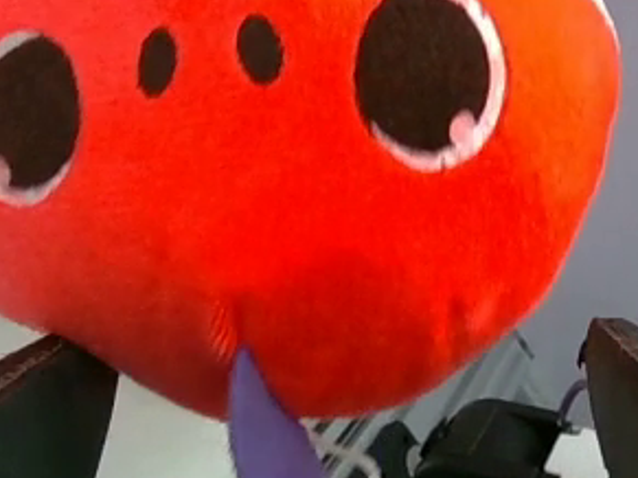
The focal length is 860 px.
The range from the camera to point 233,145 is 0.107 m.
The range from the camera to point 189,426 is 0.477 m.
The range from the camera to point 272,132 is 0.107 m.
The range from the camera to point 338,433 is 0.553 m.
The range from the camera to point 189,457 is 0.468 m.
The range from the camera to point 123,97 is 0.107 m.
